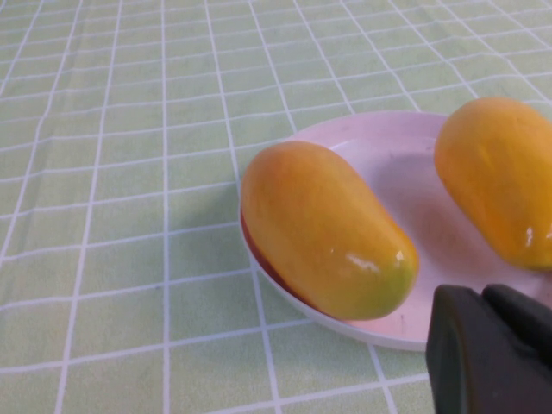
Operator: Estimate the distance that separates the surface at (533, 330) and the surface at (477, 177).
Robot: Around 18.1 cm.
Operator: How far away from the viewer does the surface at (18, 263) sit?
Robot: That's 30.0 cm.
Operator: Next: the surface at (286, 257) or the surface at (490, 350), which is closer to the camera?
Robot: The surface at (490, 350) is closer to the camera.
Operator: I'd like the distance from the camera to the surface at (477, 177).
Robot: Approximately 25.7 cm.
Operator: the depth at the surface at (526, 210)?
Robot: The camera is 23.3 cm from the surface at (526, 210).
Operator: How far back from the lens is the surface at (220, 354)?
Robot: 24.4 cm, roughly.
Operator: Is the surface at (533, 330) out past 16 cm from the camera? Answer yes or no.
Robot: No.
